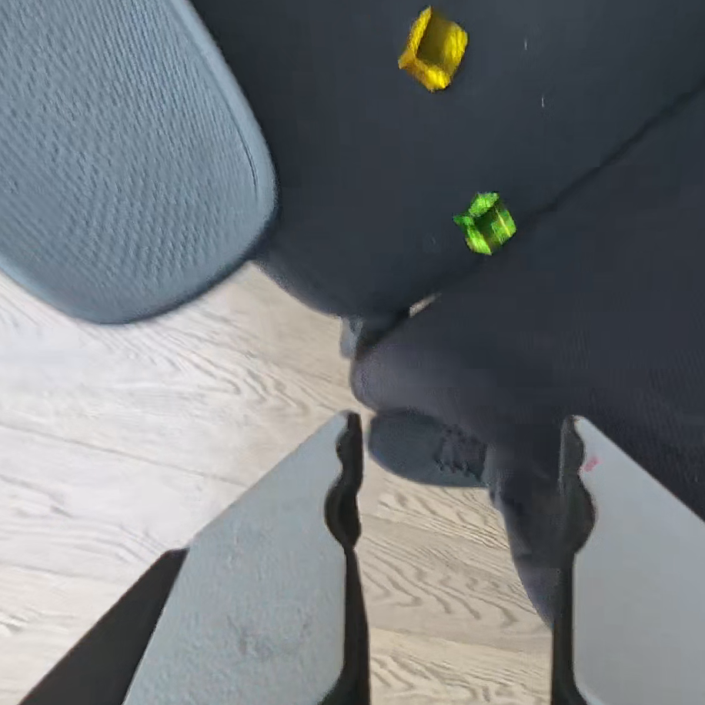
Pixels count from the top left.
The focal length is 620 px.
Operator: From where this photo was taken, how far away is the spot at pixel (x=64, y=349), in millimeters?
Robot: Around 801 millimeters.
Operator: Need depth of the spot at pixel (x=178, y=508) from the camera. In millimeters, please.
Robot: Roughly 830 millimeters from the viewpoint.
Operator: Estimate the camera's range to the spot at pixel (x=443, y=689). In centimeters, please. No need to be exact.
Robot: Roughly 91 centimeters from the viewpoint.
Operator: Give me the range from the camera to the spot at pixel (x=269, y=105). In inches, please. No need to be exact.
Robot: Close to 15 inches.
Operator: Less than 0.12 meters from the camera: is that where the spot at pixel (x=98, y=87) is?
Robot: No
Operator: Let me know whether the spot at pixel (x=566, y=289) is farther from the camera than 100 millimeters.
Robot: Yes
